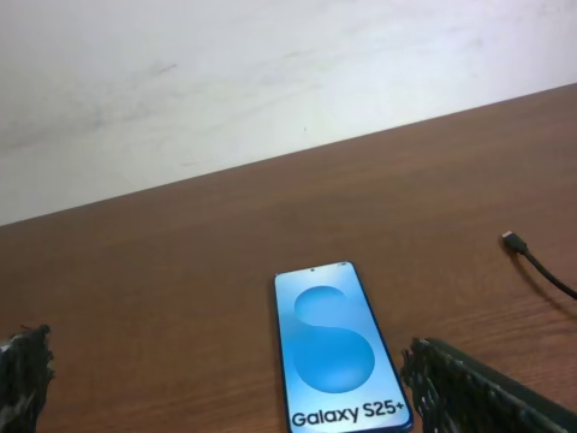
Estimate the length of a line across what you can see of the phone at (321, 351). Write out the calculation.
Physical span ≈ 7.3 cm
Endpoints: (282, 355), (384, 345)
Apparent span = √((384 − 282)² + (355 − 345)²) = 102 px
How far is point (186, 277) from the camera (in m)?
0.411
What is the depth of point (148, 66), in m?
0.546
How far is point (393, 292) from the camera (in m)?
0.324
